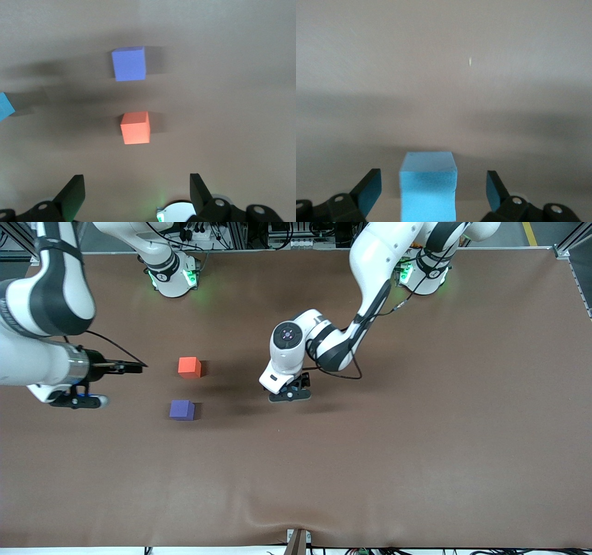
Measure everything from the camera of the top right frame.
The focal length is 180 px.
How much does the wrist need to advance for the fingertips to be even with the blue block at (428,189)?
It's 15 millimeters.

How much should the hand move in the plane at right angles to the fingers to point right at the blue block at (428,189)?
Approximately 7 millimeters left and 17 millimeters down.

